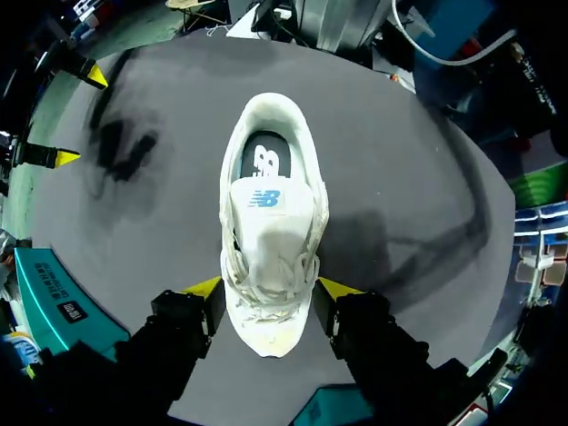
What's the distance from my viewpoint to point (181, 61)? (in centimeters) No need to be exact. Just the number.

26

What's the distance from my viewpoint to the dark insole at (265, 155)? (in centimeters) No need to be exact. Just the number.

22

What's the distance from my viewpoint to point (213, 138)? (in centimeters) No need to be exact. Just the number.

25

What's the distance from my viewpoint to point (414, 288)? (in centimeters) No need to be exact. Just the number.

25

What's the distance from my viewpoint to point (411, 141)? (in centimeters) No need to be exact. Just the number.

28

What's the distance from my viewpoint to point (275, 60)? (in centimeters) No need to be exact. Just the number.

27

